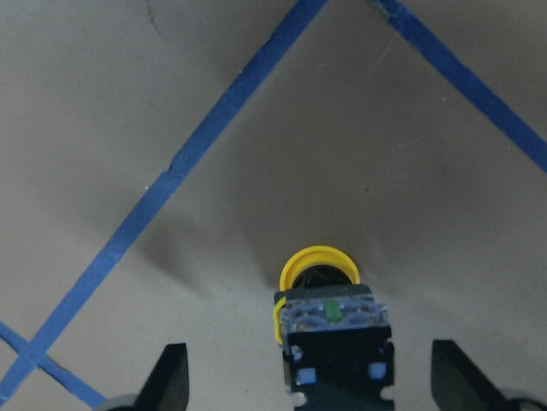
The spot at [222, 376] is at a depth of 20.8 centimetres.
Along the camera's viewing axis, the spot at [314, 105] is 18.3 centimetres out.
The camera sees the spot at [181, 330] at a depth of 20.3 centimetres.
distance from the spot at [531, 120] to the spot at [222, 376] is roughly 19.6 centimetres
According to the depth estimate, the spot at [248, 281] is 19.8 centimetres from the camera.
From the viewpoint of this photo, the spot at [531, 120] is 18.3 centimetres away.
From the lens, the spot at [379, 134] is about 18.5 centimetres away.
